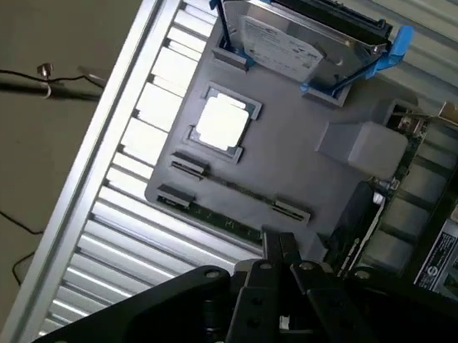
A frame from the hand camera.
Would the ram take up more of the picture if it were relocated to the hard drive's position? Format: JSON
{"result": "yes"}

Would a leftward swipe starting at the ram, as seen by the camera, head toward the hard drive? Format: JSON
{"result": "no"}

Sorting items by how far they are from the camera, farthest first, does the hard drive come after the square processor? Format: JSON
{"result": "yes"}

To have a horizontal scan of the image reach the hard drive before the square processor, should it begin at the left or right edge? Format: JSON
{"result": "right"}

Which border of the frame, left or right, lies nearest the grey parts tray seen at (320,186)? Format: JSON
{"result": "right"}

